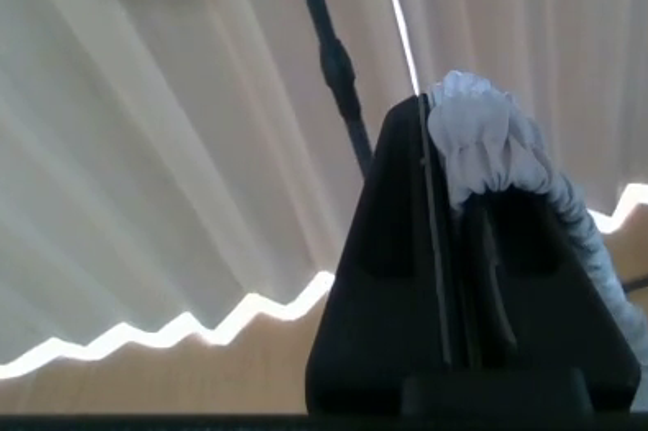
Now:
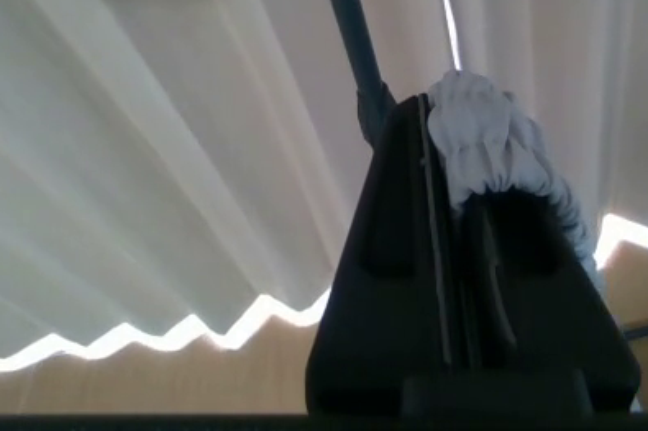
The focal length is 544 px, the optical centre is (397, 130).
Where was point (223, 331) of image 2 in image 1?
[213, 327]
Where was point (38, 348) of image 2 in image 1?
[39, 353]
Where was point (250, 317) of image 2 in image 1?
[239, 312]
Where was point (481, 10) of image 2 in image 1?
[426, 13]
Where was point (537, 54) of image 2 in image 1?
[477, 52]
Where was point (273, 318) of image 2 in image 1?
[260, 314]
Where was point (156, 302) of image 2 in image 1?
[154, 298]
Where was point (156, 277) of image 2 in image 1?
[154, 271]
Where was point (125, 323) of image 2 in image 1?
[123, 322]
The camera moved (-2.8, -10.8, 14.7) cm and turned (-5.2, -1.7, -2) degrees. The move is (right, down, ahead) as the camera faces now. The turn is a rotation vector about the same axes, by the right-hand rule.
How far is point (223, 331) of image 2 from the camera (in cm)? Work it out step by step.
In image 1: (213, 327)
Lens distortion: small
With the camera's turn undone = (213, 327) rotated by (5.2, 1.7, 2) degrees = (230, 265)
Parallax in y = 265 − 331 = -66 px
Pixels from centre = 265 − 130 = 135 px
Depth = (focal length × move down − pixels from centre × move ahead) ÷ parallax = (544 × (-10.8) − 135 × 14.7) ÷ (-66) = (-5875.2 − 1984.5) ÷ (-66) = -7859.7 ÷ (-66) = 119.1 cm
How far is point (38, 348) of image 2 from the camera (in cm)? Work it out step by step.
In image 1: (39, 353)
Lens distortion: small
With the camera's turn undone = (39, 353) rotated by (5.2, 1.7, 2) degrees = (66, 282)
Parallax in y = 282 − 348 = -66 px
Pixels from centre = 282 − 130 = 152 px
Depth = (focal length × move down − pixels from centre × move ahead) ÷ parallax = (544 × (-10.8) − 152 × 14.7) ÷ (-66) = (-5875.2 − 2234.4) ÷ (-66) = -8109.6 ÷ (-66) = 122.9 cm
